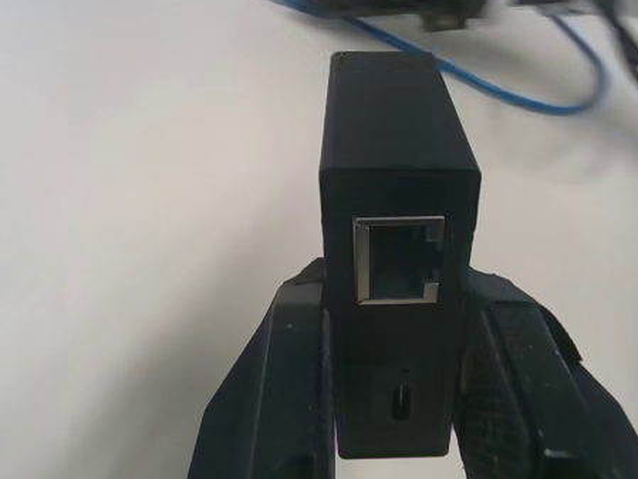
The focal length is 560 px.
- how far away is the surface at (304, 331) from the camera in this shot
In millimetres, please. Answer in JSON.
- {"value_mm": 73}
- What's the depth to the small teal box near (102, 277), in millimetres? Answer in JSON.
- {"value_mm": null}
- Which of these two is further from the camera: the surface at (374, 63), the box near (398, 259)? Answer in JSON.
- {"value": "surface at (374, 63)"}
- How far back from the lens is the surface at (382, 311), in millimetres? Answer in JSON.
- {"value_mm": 77}
